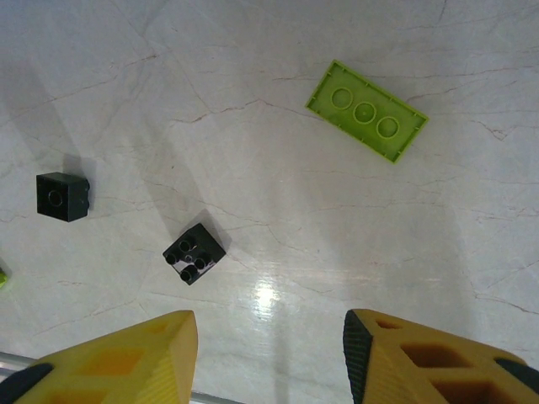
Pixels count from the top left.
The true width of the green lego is 31 mm.
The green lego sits 195 mm from the camera.
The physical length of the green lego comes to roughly 63 mm.
